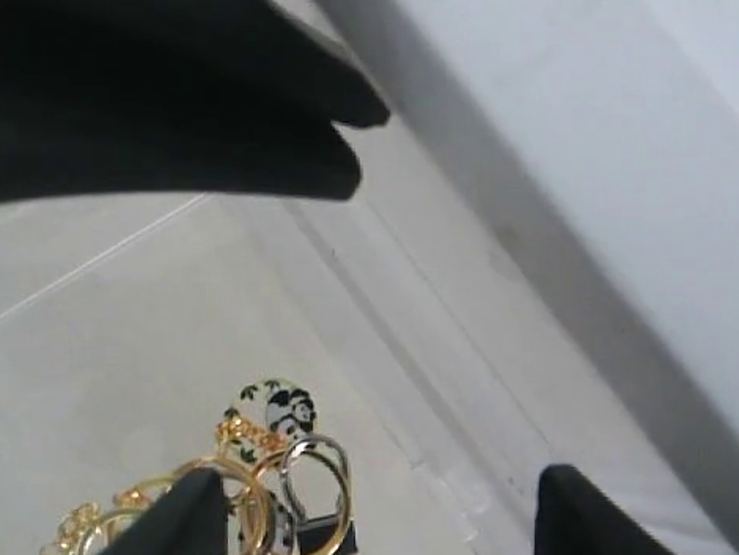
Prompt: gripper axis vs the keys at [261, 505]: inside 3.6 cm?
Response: No.

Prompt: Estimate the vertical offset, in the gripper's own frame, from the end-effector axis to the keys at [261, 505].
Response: Down by 4.6 cm.

